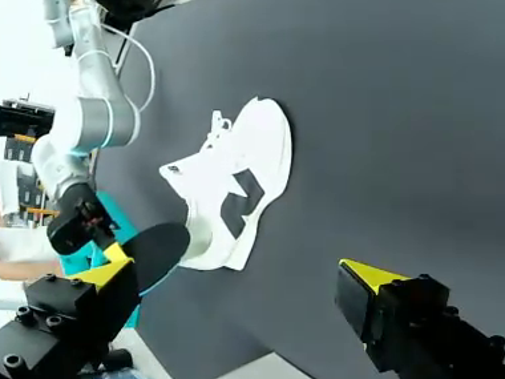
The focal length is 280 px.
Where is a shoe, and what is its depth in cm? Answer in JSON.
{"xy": [227, 184], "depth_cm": 39.4}
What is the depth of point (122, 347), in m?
2.287
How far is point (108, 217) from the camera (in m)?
0.415
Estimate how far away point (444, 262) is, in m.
0.247
